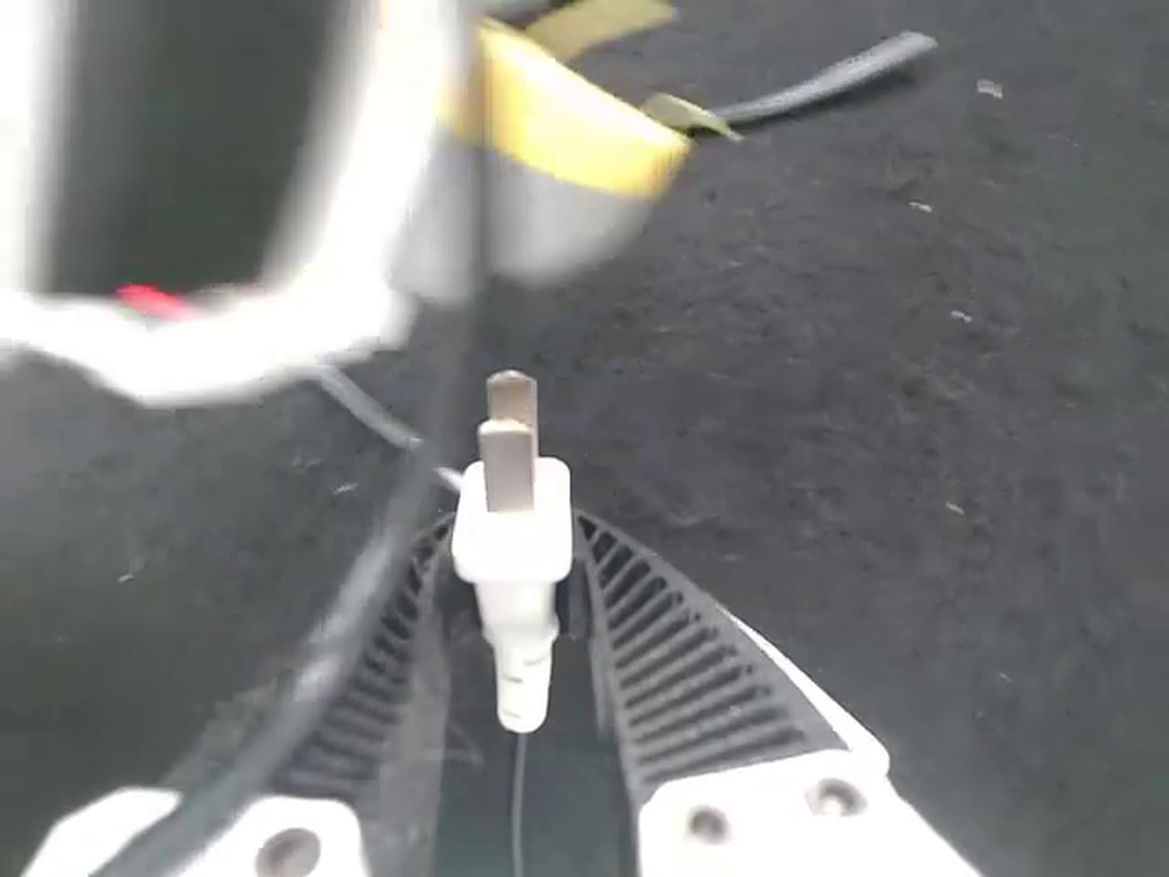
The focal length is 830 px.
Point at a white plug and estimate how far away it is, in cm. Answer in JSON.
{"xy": [514, 521], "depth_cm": 11.3}
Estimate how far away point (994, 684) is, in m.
0.18
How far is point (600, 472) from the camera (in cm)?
18.4
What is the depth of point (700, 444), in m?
0.19
